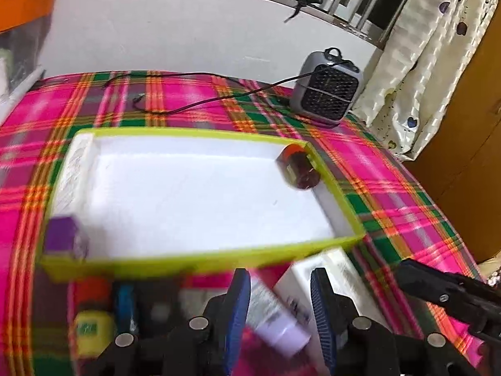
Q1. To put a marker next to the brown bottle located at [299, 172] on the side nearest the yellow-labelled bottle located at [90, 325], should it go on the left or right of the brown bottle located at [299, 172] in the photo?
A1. left

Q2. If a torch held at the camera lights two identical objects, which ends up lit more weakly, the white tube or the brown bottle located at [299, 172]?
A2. the brown bottle

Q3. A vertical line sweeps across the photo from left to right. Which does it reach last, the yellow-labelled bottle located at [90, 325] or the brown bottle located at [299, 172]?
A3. the brown bottle

